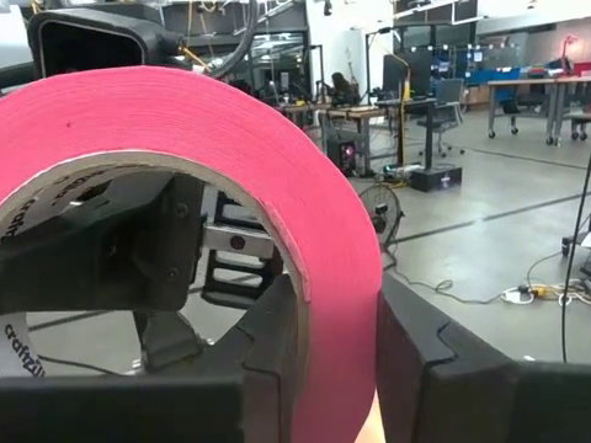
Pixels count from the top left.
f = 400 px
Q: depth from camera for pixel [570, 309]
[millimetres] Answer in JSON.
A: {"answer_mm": 2233}
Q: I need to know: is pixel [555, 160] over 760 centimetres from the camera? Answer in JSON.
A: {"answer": false}
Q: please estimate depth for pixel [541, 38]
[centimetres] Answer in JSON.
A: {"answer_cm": 565.4}
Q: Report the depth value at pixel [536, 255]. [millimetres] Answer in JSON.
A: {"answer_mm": 2909}
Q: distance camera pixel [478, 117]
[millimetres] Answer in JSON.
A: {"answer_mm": 6797}
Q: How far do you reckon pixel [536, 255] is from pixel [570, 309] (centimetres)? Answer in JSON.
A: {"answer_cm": 75.0}
